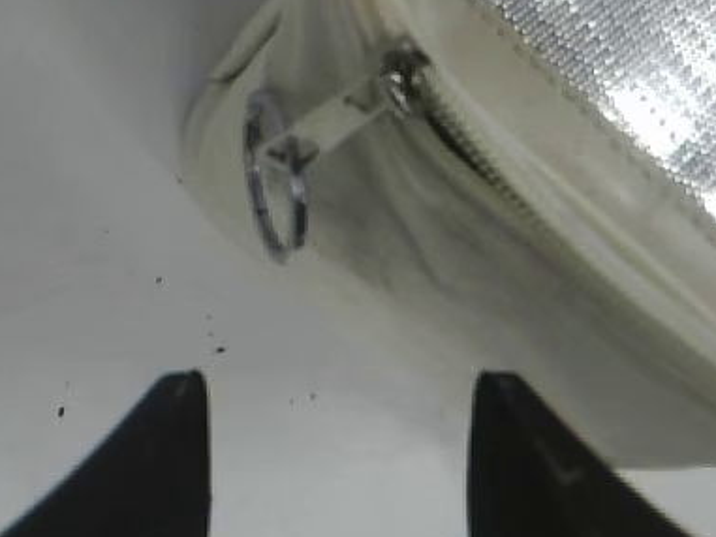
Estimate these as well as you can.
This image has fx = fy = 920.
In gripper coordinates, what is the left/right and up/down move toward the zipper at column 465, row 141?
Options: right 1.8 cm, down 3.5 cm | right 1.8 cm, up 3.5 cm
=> right 1.8 cm, up 3.5 cm
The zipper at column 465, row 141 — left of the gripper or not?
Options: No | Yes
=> No
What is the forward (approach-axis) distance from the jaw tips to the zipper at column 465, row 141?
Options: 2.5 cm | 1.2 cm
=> 2.5 cm
